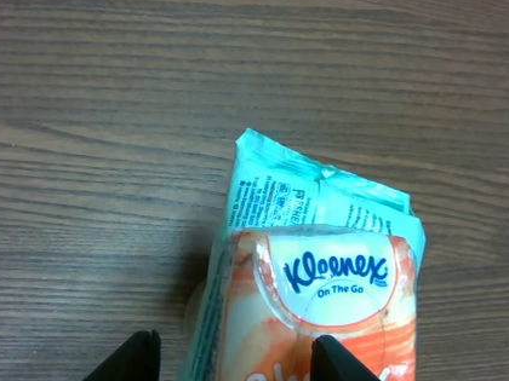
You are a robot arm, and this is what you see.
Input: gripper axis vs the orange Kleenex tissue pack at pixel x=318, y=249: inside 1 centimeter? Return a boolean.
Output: false
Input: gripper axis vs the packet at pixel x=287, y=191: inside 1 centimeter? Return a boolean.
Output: false
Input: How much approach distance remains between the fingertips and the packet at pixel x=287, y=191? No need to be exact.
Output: 5 centimeters more.
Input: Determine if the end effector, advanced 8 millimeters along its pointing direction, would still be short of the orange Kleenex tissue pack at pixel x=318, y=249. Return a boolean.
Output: true
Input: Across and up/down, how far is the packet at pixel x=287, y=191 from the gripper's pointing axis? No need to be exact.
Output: It's 2 centimeters to the right and 2 centimeters up in the gripper's frame.
